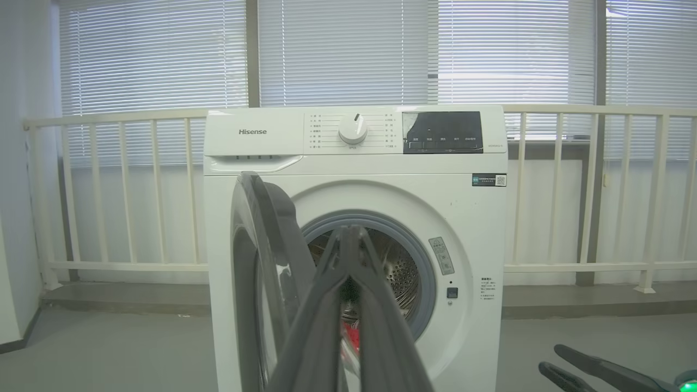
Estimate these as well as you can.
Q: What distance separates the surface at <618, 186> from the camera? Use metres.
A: Around 1.29 m
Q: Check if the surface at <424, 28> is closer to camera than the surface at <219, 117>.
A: No
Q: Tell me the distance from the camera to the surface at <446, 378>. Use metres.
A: Around 0.52 m
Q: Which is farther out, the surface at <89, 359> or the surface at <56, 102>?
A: The surface at <56, 102>
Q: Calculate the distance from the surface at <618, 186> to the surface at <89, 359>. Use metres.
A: Around 2.50 m
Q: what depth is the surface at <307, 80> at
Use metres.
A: Around 1.29 m
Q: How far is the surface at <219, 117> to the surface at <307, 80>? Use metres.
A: Around 0.89 m
